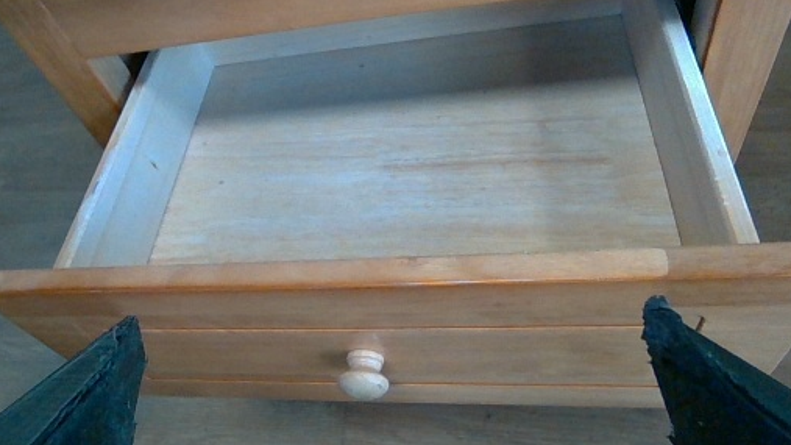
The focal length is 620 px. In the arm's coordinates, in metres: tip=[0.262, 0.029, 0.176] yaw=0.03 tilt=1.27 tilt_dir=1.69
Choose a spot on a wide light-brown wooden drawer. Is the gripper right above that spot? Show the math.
Wide light-brown wooden drawer: at (459, 303)
Where the gripper would land: below the picture
Error right in the picture: about 0.006 m
Error up in the picture: about 0.089 m
Picture right, in the arm's axes = (cos(yaw), sin(yaw)) = (cos(0.03), sin(0.03)) = (1.000, 0.030)
Picture up, in the arm's axes = (-sin(yaw), cos(yaw)) = (-0.030, 1.000)
Move = error right * picture right + error up * picture up = 0.006 * (1.000, 0.030) + 0.089 * (-0.030, 1.000) = (0.003, 0.089) m
Target = tip + move = (0.262, 0.029) + (0.003, 0.089) = (0.265, 0.118) m
Length of the move = sqrt(0.003^2 + 0.089^2) = 0.089 m
Lined up (within 0.02 m)? 0.089 >= 0.02, so no
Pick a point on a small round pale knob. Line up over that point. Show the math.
Small round pale knob: at (365, 373)
Where the gripper would land: below the picture
Error right in the picture: about -0.045 m
Error up in the picture: about 0.083 m
Picture right, in the arm's axes = (cos(yaw), sin(yaw)) = (cos(0.03), sin(0.03)) = (1.000, 0.030)
Picture up, in the arm's axes = (-sin(yaw), cos(yaw)) = (-0.030, 1.000)
Move = error right * picture right + error up * picture up = -0.045 * (1.000, 0.030) + 0.083 * (-0.030, 1.000) = (-0.047, 0.082) m
Target = tip + move = (0.262, 0.029) + (-0.047, 0.082) = (0.215, 0.111) m
Length of the move = sqrt((-0.047)^2 + 0.082^2) = 0.095 m
Lined up before moving (within 0.02 m)? 0.095 >= 0.02, so no
